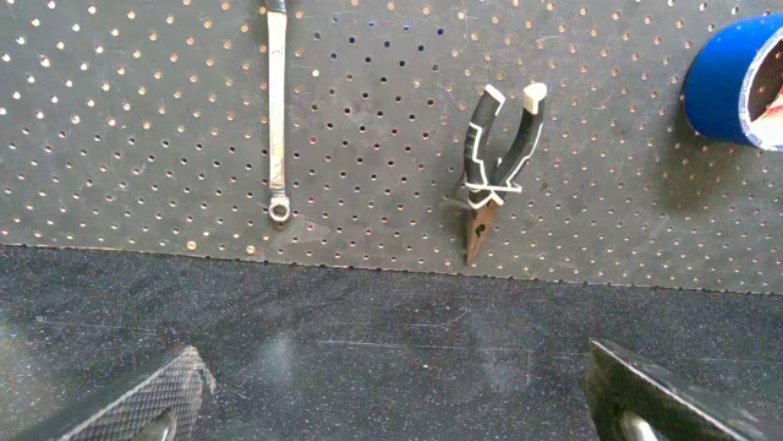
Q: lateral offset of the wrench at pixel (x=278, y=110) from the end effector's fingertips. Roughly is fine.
10 centimeters left

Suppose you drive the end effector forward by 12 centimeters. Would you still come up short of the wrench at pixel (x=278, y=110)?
yes

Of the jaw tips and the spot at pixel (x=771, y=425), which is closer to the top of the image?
the jaw tips

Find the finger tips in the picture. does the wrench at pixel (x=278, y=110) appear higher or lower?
higher

